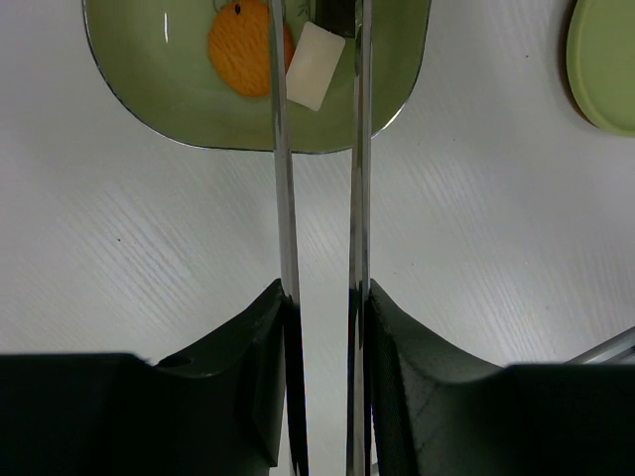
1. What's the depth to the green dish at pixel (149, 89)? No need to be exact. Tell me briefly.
18 cm.
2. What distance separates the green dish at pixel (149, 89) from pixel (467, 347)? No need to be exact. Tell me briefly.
About 26 cm apart.
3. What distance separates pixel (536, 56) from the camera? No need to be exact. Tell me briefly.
Maybe 21 cm.
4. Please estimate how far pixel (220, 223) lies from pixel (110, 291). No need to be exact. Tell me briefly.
8 cm
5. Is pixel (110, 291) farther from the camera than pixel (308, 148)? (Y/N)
Y.
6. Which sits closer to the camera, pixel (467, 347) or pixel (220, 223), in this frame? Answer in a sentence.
Pixel (220, 223) is closer.
